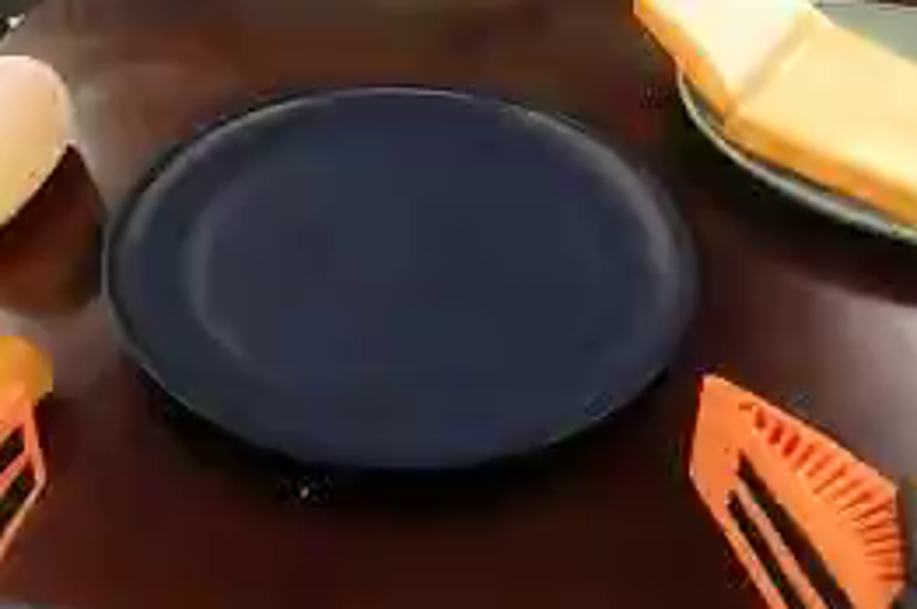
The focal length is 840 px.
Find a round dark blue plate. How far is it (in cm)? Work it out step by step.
Position in the image: (390, 274)
Endpoints: (110, 280), (691, 280)
Size in the image = 691 - 110 = 581 px
Actual size ≈ 24.3 cm
Depth = focal length · actual size / size in the image = 840 · 24.3 / 581 = 35.1 cm
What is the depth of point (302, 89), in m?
0.50
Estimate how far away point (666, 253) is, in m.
0.36
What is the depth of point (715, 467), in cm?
17.4
